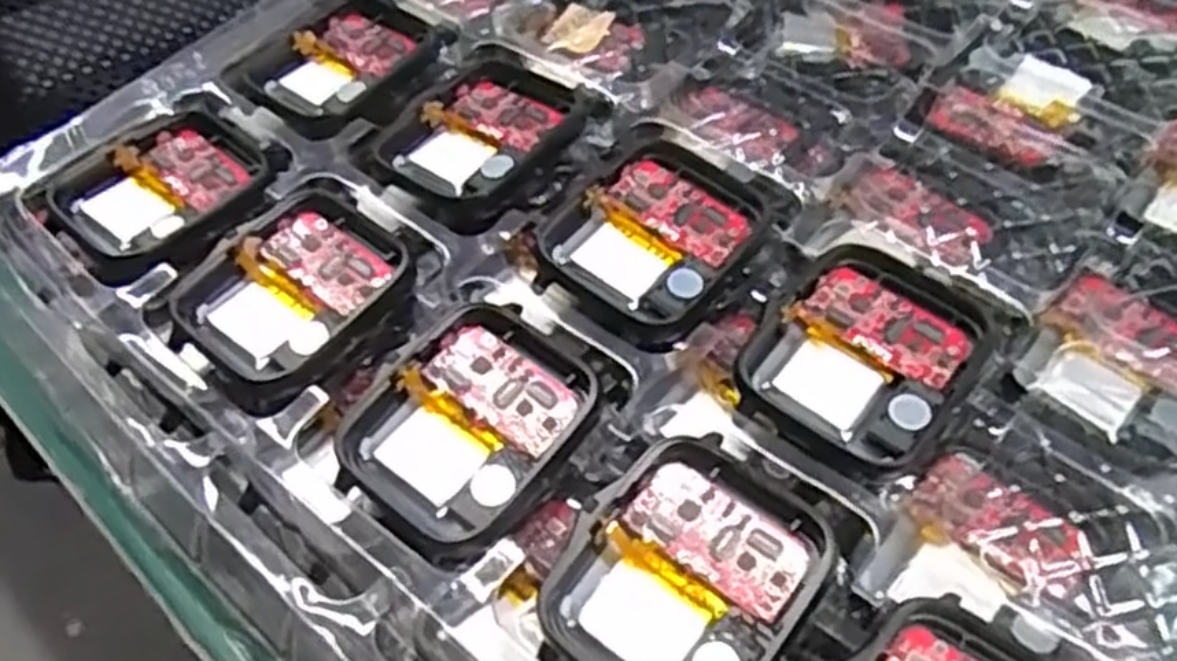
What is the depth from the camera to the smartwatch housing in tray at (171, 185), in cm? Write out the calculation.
Edge pixels: (75, 241), (246, 132)
Physical span across the view ≈ 4.7 cm
Span in the image = sqrt((246 - 75)^2 + (241 - 132)^2) = 203 px
Focal length ≈ 970 px
Depth = focal length * physical span / span in the image = 970 * 4.7 / 203 = 22.5 cm
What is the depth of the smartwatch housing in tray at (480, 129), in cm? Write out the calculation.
Edge pixels: (529, 68), (418, 207)
Physical span across the view ≈ 4.2 cm
Span in the image = sqrt((529 - 418)^2 + (207 - 68)^2) = 178 px
Depth = focal length * physical span / span in the image = 970 * 4.2 / 178 = 22.9 cm
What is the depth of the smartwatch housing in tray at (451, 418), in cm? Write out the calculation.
Edge pixels: (543, 336), (387, 527)
Physical span across the view ≈ 4.6 cm
Span in the image = sqrt((543 - 387)^2 + (527 - 336)^2) = 247 px
Depth = focal length * physical span / span in the image = 970 * 4.6 / 247 = 18.1 cm
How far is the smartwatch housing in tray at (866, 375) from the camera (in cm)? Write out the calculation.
Edge pixels: (768, 303), (955, 416)
Physical span across the view ≈ 4.2 cm
Span in the image = sqrt((955 - 768)^2 + (416 - 303)^2) = 218 px
Depth = focal length * physical span / span in the image = 970 * 4.2 / 218 = 18.7 cm
